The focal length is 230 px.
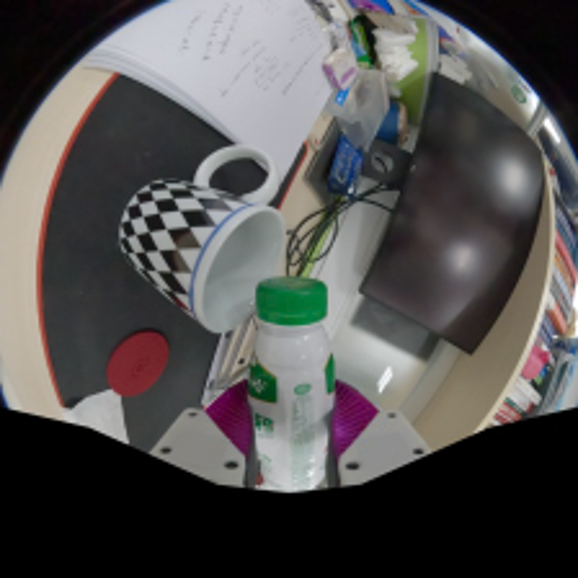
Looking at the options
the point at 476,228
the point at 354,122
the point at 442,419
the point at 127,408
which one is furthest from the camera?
the point at 442,419

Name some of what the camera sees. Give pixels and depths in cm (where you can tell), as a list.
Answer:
- counter (24, 218)
- mug (212, 238): 8.7 cm
- dark flat panel (452, 220): 32.7 cm
- small white bottle (290, 388): 9.8 cm
- green cap (292, 300): 9.5 cm
- white handle (233, 171): 19.1 cm

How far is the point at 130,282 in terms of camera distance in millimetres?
147

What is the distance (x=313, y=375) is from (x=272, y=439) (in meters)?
0.050

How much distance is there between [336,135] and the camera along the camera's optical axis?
1.095ft

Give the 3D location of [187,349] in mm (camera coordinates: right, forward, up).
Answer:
(-133, 260, -79)

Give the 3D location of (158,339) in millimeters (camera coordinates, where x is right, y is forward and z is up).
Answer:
(-135, 198, -53)

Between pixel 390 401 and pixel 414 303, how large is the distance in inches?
11.32

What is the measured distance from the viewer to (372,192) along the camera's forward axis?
439 millimetres

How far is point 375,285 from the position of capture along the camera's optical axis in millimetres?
438

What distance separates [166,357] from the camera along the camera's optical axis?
21.9 centimetres

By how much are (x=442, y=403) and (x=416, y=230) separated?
1.331ft

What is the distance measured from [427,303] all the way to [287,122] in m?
0.403

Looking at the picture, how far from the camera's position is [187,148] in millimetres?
135

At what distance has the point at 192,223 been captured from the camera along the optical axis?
92 millimetres

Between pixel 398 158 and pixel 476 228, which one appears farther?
pixel 398 158

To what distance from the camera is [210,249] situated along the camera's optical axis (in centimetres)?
8.7

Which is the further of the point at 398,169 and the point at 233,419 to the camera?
the point at 398,169
